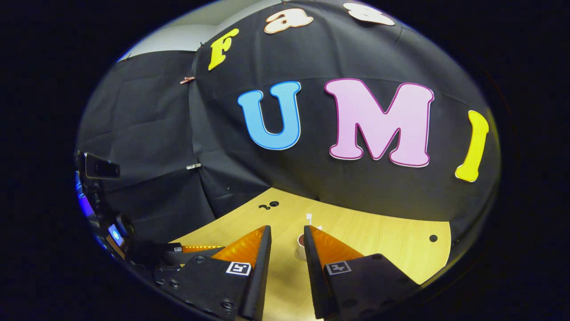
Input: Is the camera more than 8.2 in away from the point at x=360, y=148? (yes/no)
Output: Yes.
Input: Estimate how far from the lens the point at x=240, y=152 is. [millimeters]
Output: Roughly 821 mm.
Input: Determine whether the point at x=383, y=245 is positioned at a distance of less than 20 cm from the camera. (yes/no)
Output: No.
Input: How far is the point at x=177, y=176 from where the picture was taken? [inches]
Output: Roughly 28.6 in.
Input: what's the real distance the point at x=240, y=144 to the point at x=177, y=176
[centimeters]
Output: Roughly 49.4 cm.
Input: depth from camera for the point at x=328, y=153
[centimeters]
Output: Roughly 51.6 cm.
